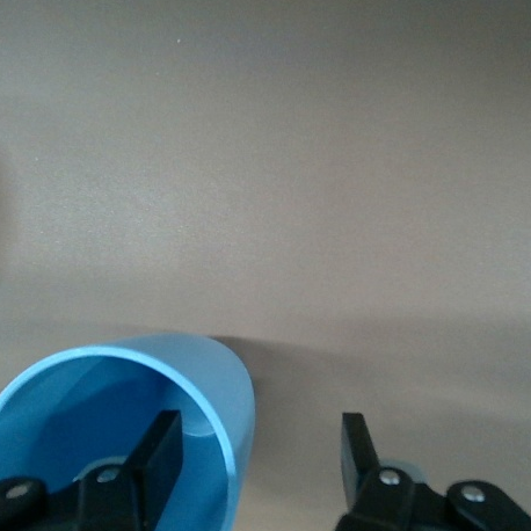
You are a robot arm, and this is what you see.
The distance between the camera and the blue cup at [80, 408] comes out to 18 cm.
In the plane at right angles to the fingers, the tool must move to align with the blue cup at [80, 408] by 7 cm left and 0 cm up.
